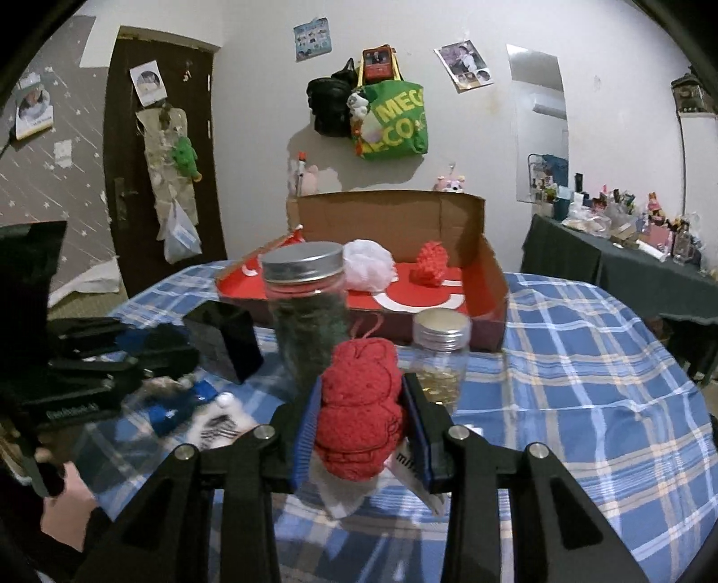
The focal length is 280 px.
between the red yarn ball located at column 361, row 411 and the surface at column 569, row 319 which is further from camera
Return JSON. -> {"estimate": "surface at column 569, row 319"}
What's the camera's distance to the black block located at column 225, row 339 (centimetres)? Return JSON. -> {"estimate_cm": 22.0}
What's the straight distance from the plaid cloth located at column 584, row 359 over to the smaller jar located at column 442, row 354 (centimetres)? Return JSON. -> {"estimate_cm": 20.7}
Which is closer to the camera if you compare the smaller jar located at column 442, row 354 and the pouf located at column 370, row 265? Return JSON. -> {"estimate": "smaller jar"}
